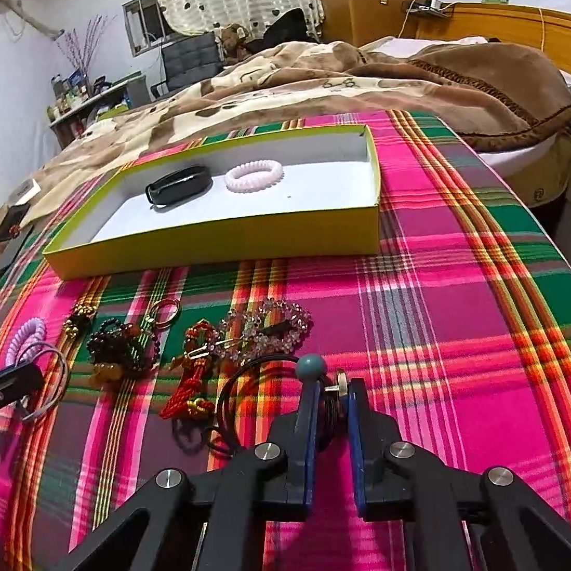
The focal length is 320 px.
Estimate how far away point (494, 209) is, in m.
0.206
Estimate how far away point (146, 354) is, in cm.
15.5
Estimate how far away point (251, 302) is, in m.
0.170
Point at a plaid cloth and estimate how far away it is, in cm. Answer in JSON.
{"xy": [463, 297], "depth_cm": 15.7}
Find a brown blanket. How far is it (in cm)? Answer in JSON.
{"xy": [333, 79], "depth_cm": 80.4}
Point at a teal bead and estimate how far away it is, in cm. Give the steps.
Location: (309, 366)
Edges: (295, 373), (325, 363)
Size in pixels = sqrt((325 - 295)^2 + (373 - 363)^2) = 32 px
Physical size ≈ 1.2 cm
Depth = focal length * physical size / size in pixels = 320 * 1.2 / 32 = 12.0 cm
